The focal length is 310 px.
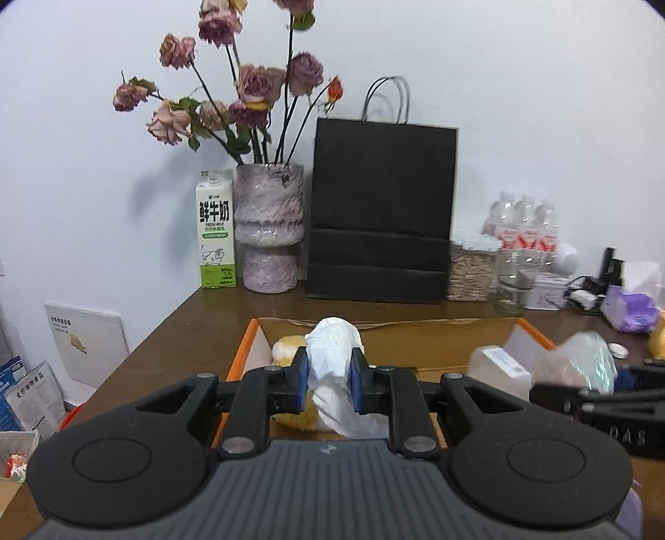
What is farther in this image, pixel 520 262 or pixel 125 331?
pixel 125 331

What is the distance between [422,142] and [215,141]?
43.7cm

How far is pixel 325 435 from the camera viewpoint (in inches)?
10.05

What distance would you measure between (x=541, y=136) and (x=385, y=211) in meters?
0.458

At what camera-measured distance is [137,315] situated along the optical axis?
765mm

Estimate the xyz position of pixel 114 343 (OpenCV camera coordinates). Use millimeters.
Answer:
(-682, 209, 797)

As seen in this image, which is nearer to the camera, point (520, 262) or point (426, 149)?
point (426, 149)

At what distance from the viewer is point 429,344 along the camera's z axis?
355 millimetres

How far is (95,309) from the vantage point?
771 mm

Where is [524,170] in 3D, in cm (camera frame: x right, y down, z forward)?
(44.7, -24.7, 58.4)

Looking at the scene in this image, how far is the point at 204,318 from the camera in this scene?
48.2 centimetres

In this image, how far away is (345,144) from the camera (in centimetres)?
50.5

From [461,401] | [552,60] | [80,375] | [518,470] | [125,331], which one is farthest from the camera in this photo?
[80,375]

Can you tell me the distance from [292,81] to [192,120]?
0.188 metres

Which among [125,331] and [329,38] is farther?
[125,331]

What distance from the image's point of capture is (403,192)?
0.519 m

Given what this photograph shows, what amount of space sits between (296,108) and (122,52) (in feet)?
1.811

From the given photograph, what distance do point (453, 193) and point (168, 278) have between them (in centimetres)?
68.5

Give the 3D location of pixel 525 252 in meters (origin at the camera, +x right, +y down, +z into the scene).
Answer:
(0.430, -0.056, 0.584)

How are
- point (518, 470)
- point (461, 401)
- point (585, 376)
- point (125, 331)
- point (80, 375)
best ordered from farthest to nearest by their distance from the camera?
point (80, 375)
point (125, 331)
point (585, 376)
point (461, 401)
point (518, 470)

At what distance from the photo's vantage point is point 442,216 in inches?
20.51

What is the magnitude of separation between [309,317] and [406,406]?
1.422ft

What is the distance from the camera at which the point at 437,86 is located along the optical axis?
1.772 ft
